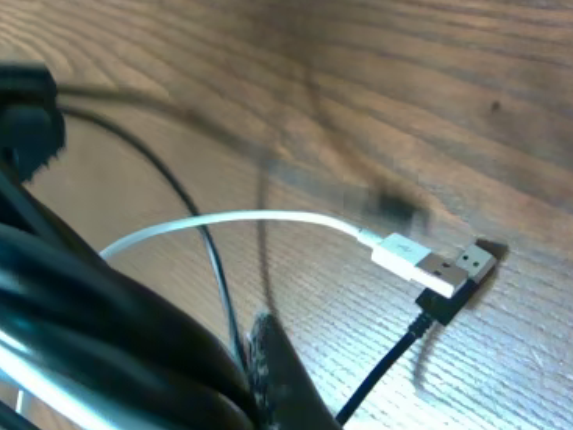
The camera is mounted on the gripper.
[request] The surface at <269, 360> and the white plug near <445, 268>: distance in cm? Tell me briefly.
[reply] I'd say 14.7 centimetres.
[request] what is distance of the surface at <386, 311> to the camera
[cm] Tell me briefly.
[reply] About 23.6 centimetres.
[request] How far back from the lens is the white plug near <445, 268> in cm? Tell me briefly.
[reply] 21.1 centimetres, roughly.
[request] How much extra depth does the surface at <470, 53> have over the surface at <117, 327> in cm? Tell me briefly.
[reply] The gap is 15.2 centimetres.
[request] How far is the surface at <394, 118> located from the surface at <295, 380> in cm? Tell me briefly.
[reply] Looks like 18.7 centimetres.
